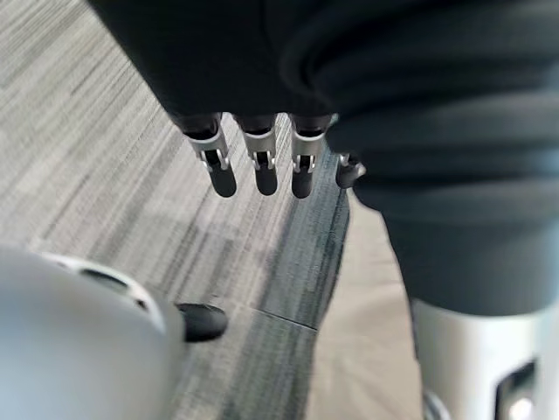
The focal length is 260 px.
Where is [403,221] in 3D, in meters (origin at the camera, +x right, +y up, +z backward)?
(0.028, -0.001, -0.062)

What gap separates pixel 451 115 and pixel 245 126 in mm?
107

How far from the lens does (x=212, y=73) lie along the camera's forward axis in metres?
0.07

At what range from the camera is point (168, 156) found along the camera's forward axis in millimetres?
579

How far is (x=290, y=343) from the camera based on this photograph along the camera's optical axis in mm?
511

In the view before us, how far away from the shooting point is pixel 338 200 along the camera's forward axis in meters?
0.62

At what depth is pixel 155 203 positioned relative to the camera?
54.1cm

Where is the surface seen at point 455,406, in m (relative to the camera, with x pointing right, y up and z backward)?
(0.042, -0.047, -0.066)

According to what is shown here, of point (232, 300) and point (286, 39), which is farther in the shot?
point (232, 300)

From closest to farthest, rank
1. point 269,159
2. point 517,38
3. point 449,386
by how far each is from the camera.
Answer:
point 517,38, point 449,386, point 269,159

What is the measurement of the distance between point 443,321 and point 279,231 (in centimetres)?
51.3

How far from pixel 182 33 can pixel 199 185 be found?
536 mm

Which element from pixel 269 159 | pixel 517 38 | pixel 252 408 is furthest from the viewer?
pixel 252 408

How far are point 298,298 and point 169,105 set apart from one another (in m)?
0.50

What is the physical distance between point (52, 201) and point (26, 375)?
0.54m

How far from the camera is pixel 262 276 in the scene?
1.762ft

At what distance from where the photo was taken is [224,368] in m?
0.47

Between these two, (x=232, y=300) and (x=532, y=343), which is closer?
(x=532, y=343)

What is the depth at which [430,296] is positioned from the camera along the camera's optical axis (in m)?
0.07

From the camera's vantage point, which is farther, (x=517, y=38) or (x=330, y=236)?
(x=330, y=236)

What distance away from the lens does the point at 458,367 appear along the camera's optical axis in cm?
6.4

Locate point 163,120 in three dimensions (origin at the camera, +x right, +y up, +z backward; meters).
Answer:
(-0.281, 0.224, -0.604)

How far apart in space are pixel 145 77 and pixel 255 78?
3.2 cm
